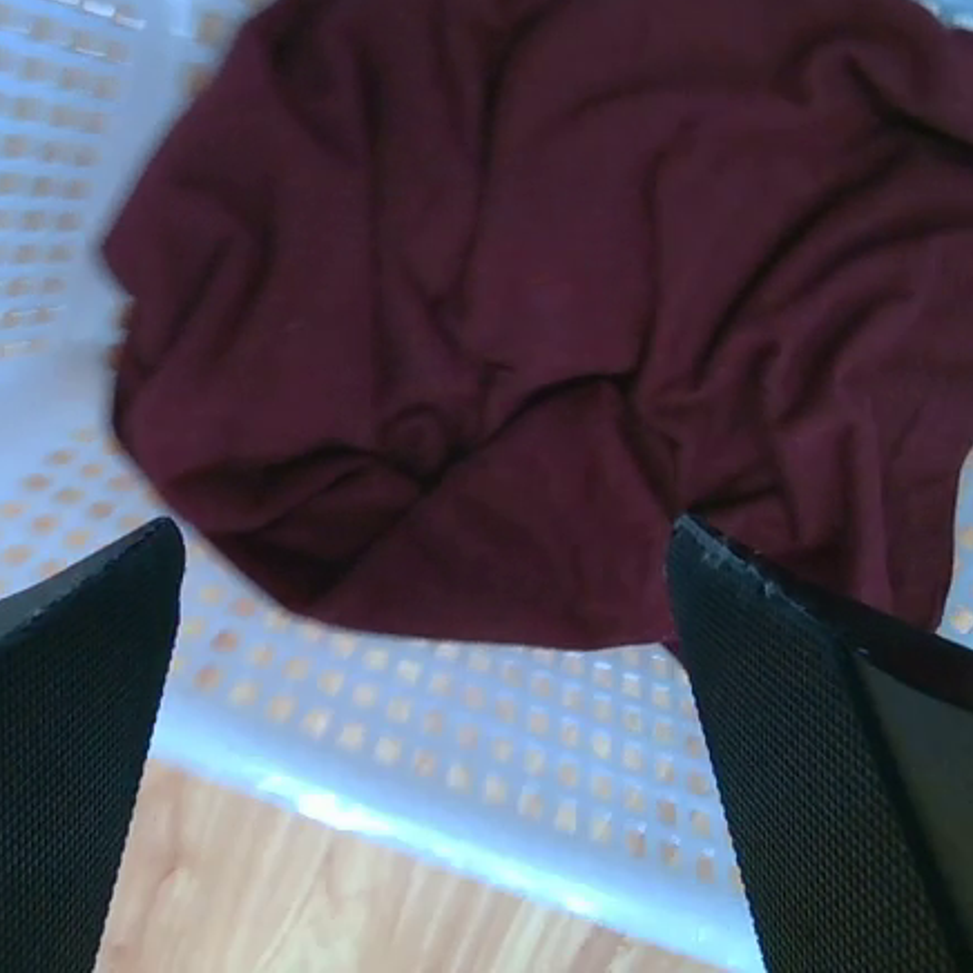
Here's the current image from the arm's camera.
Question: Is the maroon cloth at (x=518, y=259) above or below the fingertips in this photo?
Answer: above

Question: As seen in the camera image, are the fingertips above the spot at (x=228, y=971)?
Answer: yes

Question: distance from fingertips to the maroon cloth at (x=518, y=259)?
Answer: 11.6 centimetres

